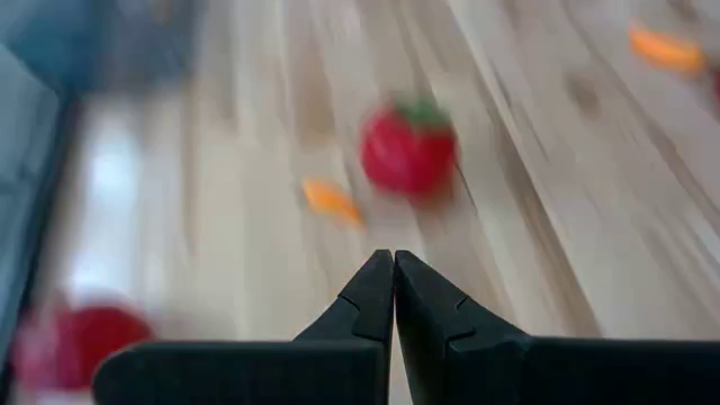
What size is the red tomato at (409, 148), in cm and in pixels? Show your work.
True size ≈ 6.1 cm
Opposite edges: (409, 102), (409, 196)
Size in pixels = 196 − 102 = 94 px
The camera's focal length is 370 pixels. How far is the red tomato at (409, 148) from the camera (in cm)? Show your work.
Depth = focal length × true size / size in pixels = 370 × 6.1 / 94 = 24.0 cm
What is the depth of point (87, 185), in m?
0.353
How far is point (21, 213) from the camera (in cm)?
33.3
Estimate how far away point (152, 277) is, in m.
0.293
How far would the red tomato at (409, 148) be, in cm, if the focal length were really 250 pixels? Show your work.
Depth = focal length × true size / size in pixels = 250 × 6.1 / 94 = 16.2 cm
